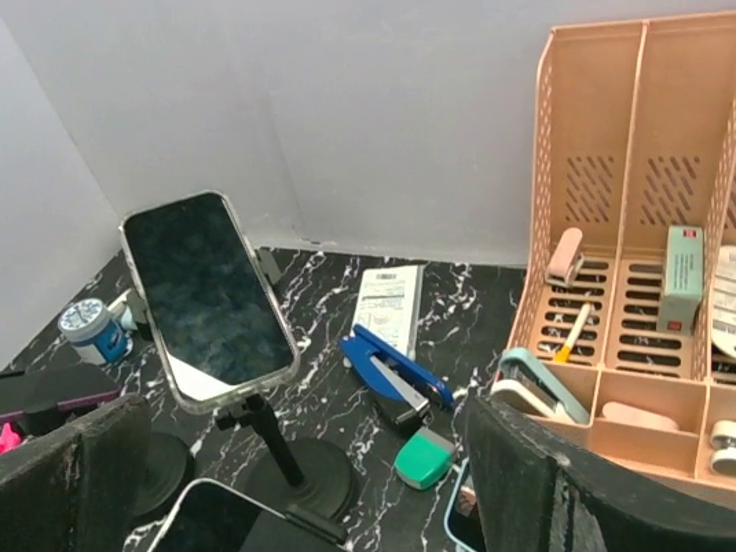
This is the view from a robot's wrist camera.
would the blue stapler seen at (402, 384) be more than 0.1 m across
no

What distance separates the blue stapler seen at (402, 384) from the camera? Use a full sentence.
The blue stapler seen at (402, 384) sits 0.627 m from the camera.

